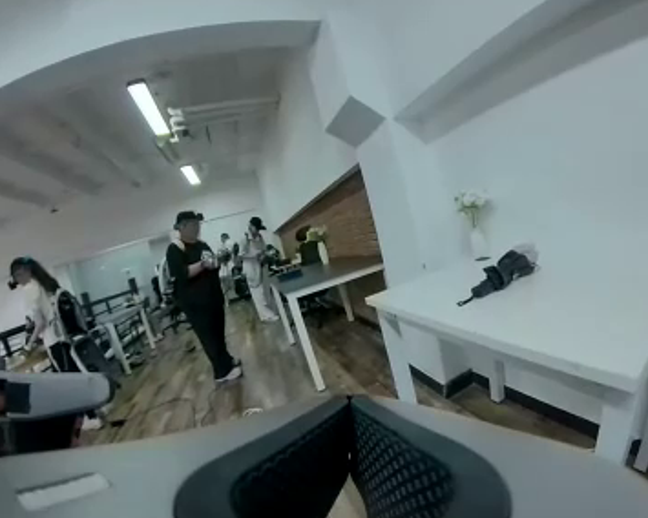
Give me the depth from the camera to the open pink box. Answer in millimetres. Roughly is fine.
No open pink box in view, so I can't say.
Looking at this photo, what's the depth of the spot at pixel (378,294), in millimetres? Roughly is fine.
roughly 944 mm
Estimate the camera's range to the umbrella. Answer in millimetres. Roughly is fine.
roughly 622 mm
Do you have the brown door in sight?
no
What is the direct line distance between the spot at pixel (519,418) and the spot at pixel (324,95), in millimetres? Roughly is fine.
roughly 1954 mm
